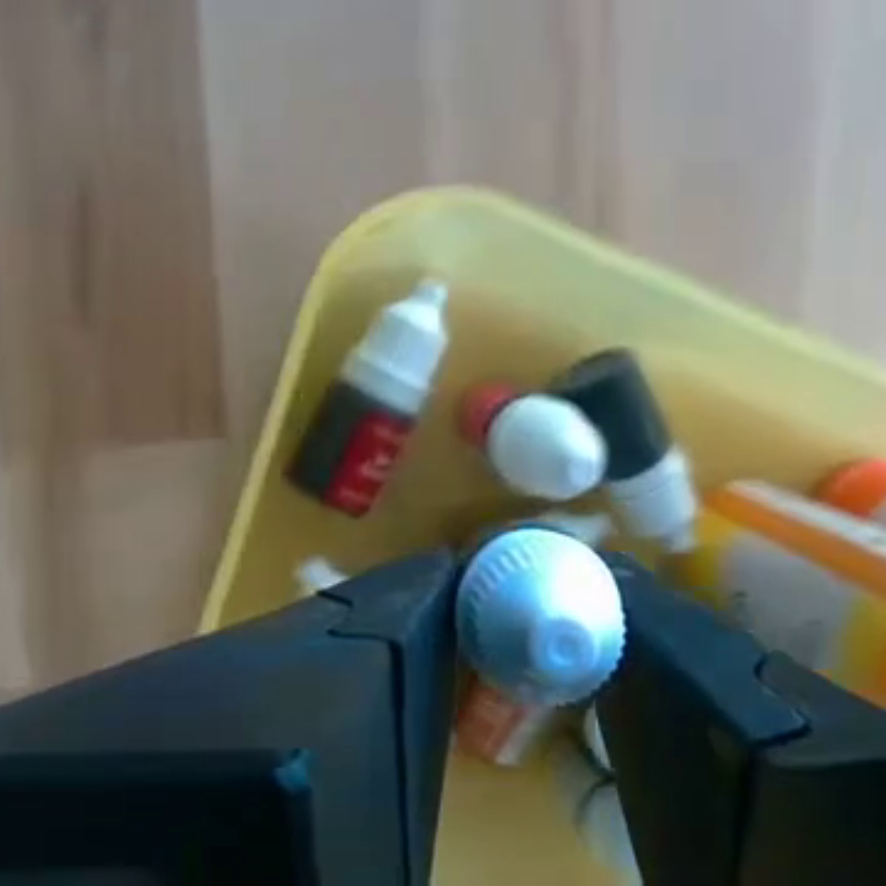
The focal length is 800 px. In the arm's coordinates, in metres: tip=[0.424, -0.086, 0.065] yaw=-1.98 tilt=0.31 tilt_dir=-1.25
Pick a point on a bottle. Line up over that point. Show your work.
Bottle: at (365, 419)
Where the gripper would land: (425, 480)
Gap right in the image ≈ -0.016 m
Gap up in the image ≈ 0.016 m
Image right, in the arm's axes = (cos(yaw), sin(yaw)) = (cos(-1.98), sin(-1.98)) = (-0.398, -0.917)
Image up, in the arm's axes = (-sin(yaw), cos(yaw)) = (0.917, -0.398)
Move = gap right × image right + gap up × image up = -0.016 × (-0.398, -0.917) + 0.016 × (0.917, -0.398) = (0.021, 0.008) m
New position = tip + move = (0.424, -0.086) + (0.021, 0.008) = (0.445, -0.078) m
Length of the move = √(0.021² + 0.008²) = 0.022 m
Lined up to begin with (within 0.02 m)? 0.022 ≥ 0.02, so no
